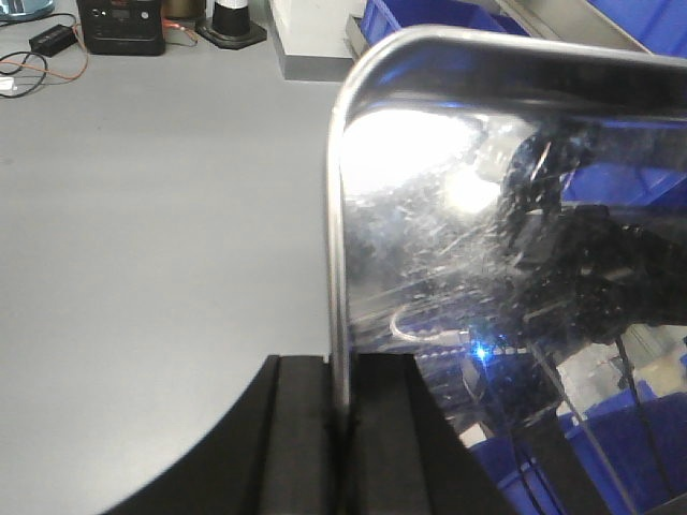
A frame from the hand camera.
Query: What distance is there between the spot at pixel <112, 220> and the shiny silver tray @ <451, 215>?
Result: 154.2cm.
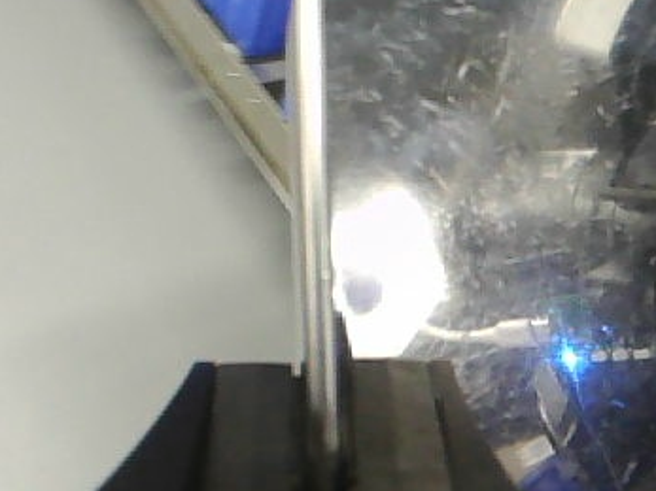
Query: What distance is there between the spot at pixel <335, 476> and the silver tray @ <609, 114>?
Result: 12.2cm.
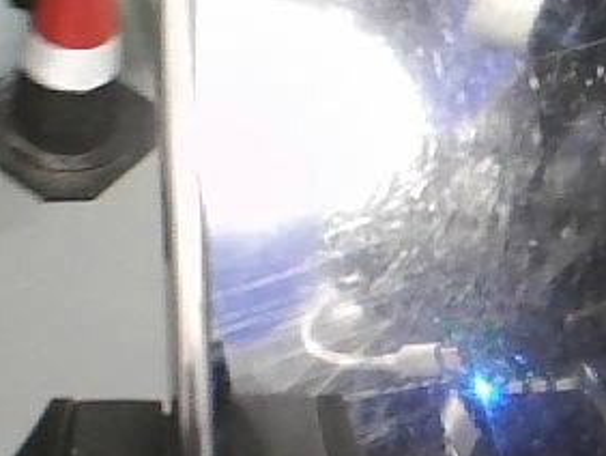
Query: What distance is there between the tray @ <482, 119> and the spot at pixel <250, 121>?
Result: 4.5cm.
